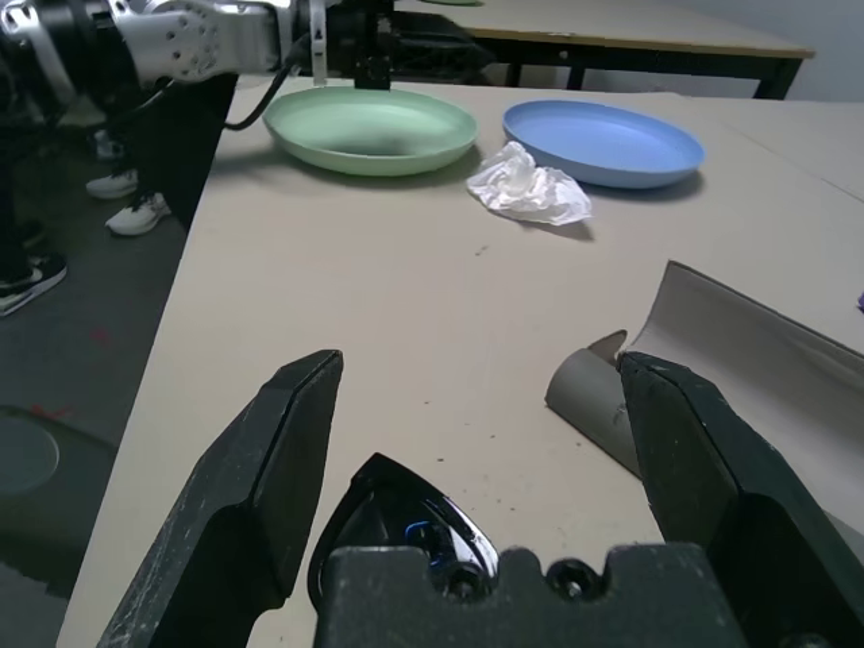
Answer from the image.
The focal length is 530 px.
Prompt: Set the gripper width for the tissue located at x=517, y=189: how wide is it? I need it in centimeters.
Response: The tissue located at x=517, y=189: about 4.7 cm.

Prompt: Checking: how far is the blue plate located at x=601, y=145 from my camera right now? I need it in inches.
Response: 20.4 in from the camera.

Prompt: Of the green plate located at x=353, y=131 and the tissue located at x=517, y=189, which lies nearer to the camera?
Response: The tissue is nearer.

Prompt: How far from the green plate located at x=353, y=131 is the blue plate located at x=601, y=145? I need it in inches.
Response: Looks like 9.5 in.

